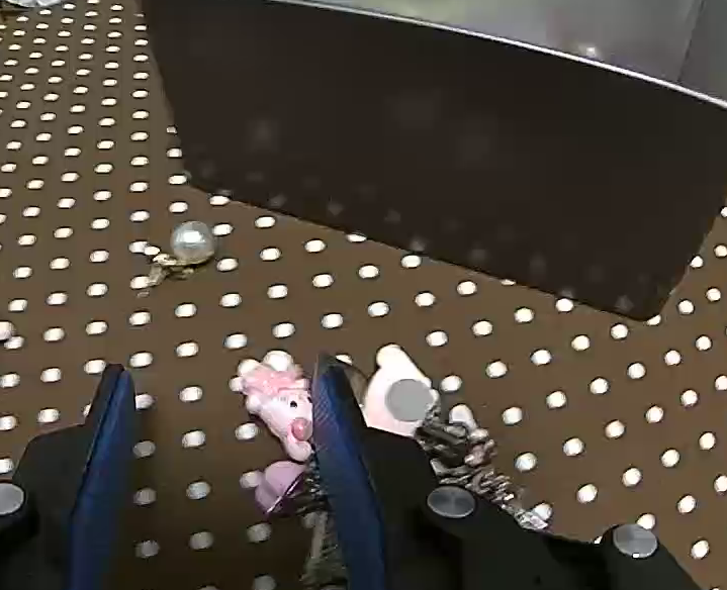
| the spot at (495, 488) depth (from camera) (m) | 0.13 |
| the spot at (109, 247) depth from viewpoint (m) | 0.17 |
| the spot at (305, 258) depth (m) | 0.16 |
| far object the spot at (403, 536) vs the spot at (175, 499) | spot at (175, 499) |
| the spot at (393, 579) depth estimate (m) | 0.07 |
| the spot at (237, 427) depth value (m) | 0.14 |
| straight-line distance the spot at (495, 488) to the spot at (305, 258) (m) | 0.08 |
